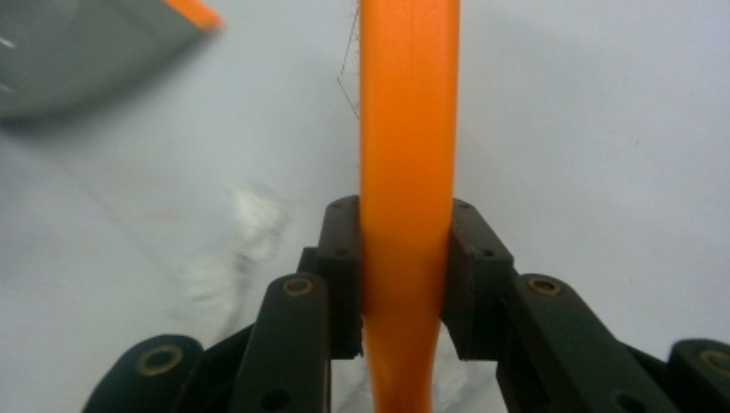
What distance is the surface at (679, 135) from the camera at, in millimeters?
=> roughly 175 mm
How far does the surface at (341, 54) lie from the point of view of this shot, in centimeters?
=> roughly 22.4 cm
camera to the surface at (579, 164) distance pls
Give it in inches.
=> roughly 7.1 in
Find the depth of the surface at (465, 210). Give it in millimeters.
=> roughly 99 mm
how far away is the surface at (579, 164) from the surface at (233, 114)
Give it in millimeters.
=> roughly 192 mm
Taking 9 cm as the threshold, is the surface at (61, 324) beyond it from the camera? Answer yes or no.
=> yes
